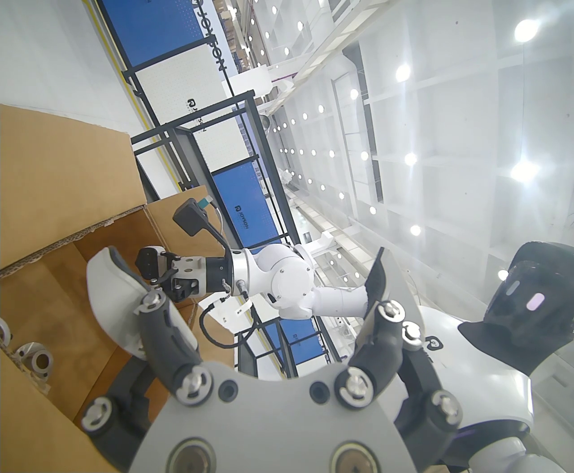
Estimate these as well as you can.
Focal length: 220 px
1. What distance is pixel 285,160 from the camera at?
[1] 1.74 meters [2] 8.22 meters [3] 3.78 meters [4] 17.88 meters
[2] 8.22 meters
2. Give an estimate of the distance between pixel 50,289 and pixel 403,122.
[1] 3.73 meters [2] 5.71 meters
[2] 5.71 meters
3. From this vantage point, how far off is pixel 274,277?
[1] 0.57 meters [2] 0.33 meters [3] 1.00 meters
[2] 0.33 meters
